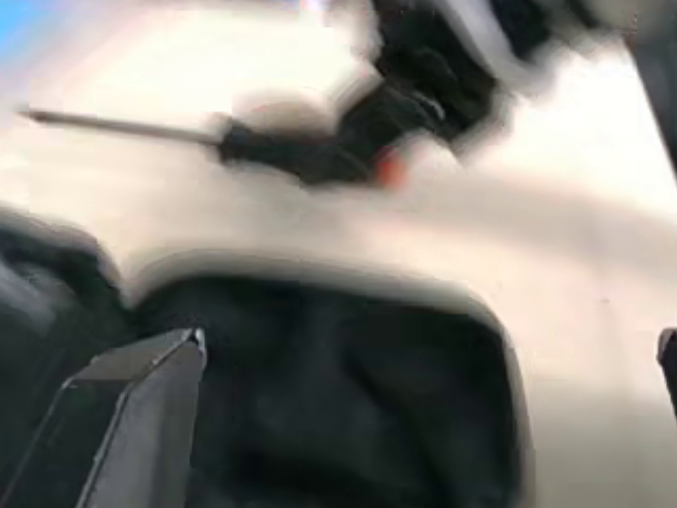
the surface at 410,378 or the surface at 302,479 farther away - The surface at 410,378
the surface at 72,412-the surface at 32,313 closer to camera - The surface at 72,412
depth at the surface at 89,399 - 8cm
the surface at 192,372 depth from viewpoint - 10cm
